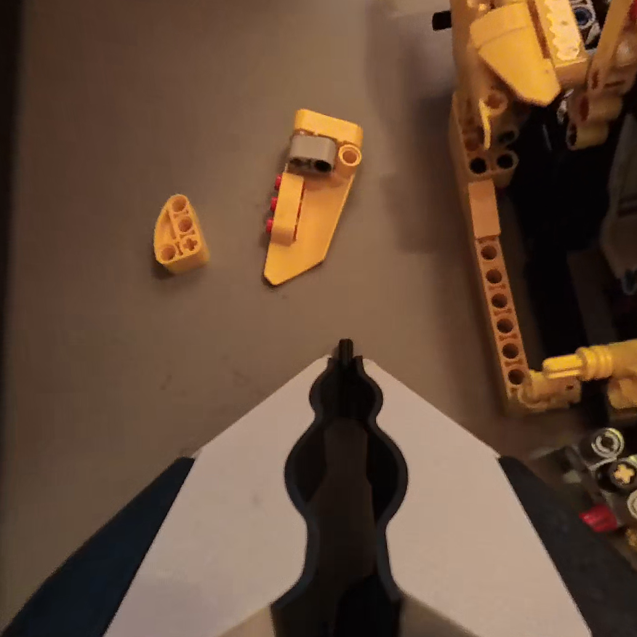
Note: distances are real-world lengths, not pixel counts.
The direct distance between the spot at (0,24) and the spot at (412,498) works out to 23.6 centimeters.
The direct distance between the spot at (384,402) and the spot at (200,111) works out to 14.3 centimeters.
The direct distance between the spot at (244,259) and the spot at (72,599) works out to 12.5 centimeters.
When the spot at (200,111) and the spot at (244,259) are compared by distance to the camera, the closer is the spot at (244,259).
